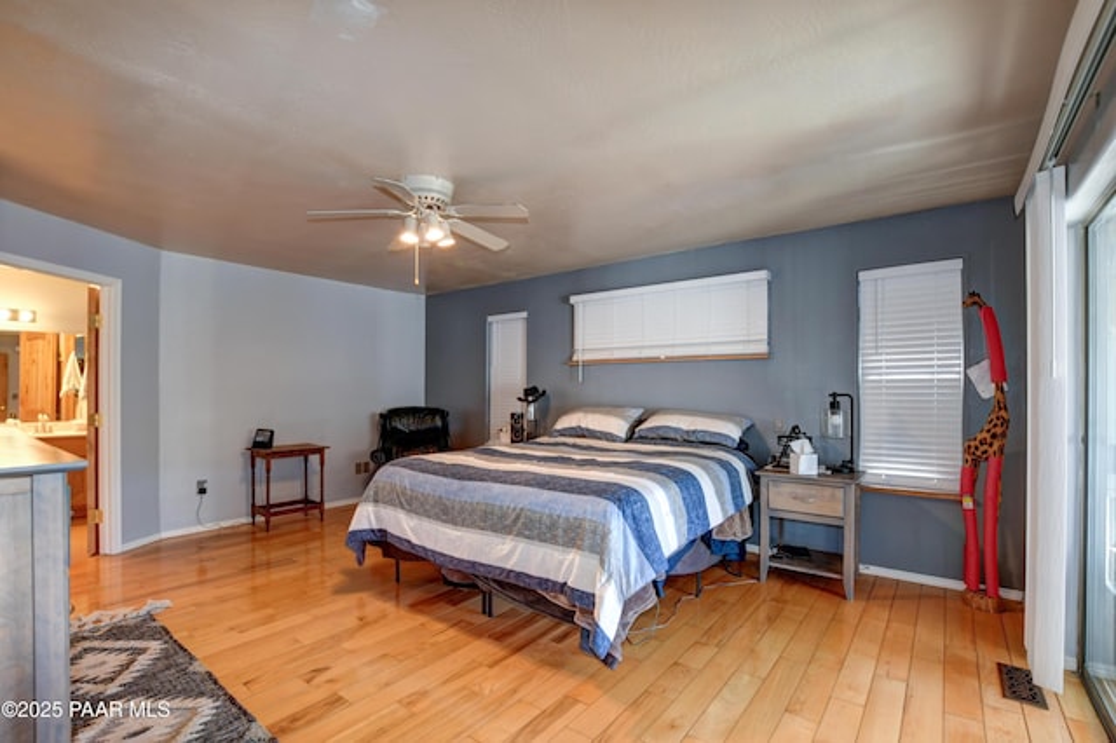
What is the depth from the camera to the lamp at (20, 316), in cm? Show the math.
Edge pixels: (0, 314), (37, 317)
Physical span across the view ~ 38.4 cm
Span in pixels = sqrt((37 - 0)**2 + (317 - 314)**2) = 37 px
Focal length ~ 510 px
Depth = focal length * physical span / span in pixels = 510 * 38.4 / 37 = 529.3 cm
